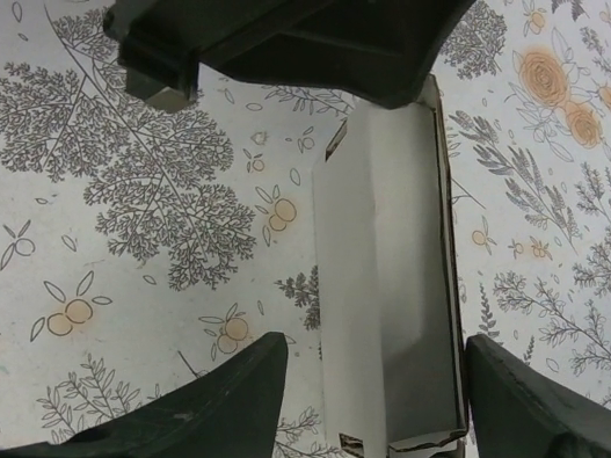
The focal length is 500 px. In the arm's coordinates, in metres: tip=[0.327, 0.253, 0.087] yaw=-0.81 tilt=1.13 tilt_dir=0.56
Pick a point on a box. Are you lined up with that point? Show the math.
Box: pixel (387, 278)
Where the gripper would land if it went straight down: (302, 362)
Error right in the image ≈ 0.008 m
Error up in the image ≈ 0.023 m
Image right, in the arm's axes = (cos(yaw), sin(yaw)) = (cos(-0.81), sin(-0.81)) = (0.689, -0.724)
Image up, in the arm's axes = (-sin(yaw), cos(yaw)) = (0.724, 0.689)
Move = error right · image right + error up · image up = 0.008 · (0.689, -0.724) + 0.023 · (0.724, 0.689) = (0.022, 0.010) m
Goal = tip + move = (0.327, 0.253) + (0.022, 0.010) = (0.349, 0.263) m
Length of the move = √(0.022² + 0.010²) = 0.024 m
Lined up (within 0.02 m)? 0.024 ≥ 0.02, so no
